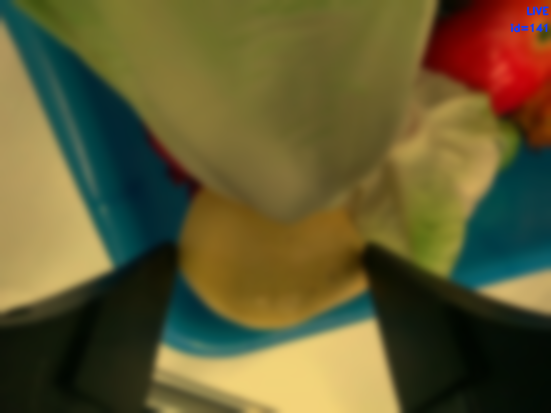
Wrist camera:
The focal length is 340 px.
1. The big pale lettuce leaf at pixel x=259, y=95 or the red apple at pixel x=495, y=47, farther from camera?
The red apple.
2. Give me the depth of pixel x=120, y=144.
About 5.6 inches.
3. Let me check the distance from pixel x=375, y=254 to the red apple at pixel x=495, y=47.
About 5.7 inches.
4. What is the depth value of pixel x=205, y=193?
About 5.4 inches.
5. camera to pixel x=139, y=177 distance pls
About 6.1 inches.
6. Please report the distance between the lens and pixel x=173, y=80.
About 2.6 inches.
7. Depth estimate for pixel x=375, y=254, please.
About 5.3 inches.
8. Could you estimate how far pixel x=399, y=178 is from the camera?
About 6.2 inches.
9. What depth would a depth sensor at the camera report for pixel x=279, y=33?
About 2.5 inches.
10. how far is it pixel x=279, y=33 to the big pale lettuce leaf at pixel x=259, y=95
About 0.5 inches.
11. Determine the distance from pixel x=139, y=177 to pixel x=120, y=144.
About 0.7 inches.
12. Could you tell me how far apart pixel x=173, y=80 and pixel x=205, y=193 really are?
About 2.9 inches.
